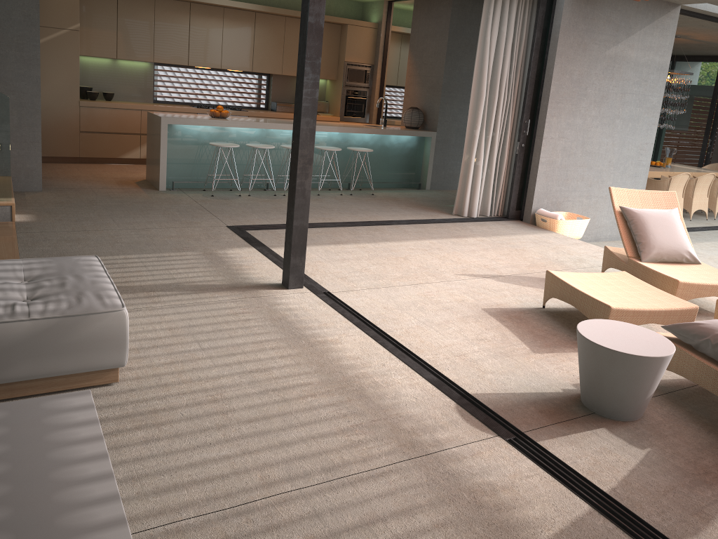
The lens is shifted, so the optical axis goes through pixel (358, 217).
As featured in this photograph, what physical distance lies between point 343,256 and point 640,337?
9.50ft

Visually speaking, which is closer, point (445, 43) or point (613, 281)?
point (613, 281)

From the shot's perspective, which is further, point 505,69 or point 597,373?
point 505,69

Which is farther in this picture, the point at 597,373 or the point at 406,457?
the point at 597,373

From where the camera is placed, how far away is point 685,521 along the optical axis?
240 cm

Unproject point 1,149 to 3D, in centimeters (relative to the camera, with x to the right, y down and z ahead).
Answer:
(-319, -61, 553)

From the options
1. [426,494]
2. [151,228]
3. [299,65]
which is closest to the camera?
[426,494]

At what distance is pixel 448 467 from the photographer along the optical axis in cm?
257

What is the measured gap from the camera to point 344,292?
465cm

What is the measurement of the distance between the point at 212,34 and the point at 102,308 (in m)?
7.70

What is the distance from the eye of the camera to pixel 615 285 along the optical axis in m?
4.54

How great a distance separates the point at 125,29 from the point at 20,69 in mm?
2756

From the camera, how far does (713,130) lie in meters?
14.9

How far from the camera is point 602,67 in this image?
25.9ft

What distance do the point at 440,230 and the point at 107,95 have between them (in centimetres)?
561

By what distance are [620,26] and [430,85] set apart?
2.83 m

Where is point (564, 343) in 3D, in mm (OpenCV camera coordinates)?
(1350, 827, 4066)

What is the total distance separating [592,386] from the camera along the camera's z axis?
3.16m

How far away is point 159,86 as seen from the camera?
10.0 m

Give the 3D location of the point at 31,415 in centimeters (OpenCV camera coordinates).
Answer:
(-117, 71, 222)

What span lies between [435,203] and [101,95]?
5.36m

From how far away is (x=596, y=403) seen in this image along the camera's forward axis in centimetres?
316

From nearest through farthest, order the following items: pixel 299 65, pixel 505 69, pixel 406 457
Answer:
pixel 406 457 → pixel 299 65 → pixel 505 69
